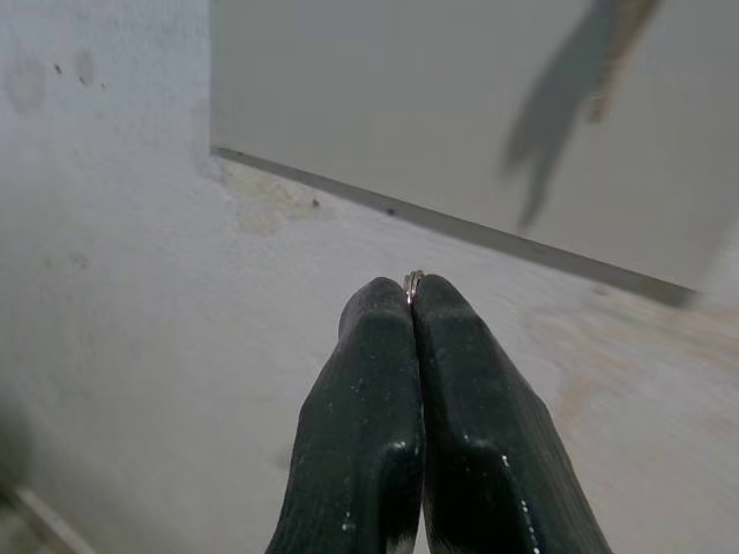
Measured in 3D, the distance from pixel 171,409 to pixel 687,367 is 0.447 m.
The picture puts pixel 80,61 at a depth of 0.366 m.
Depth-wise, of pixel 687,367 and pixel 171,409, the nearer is pixel 687,367.
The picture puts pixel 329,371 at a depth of 0.068 m.
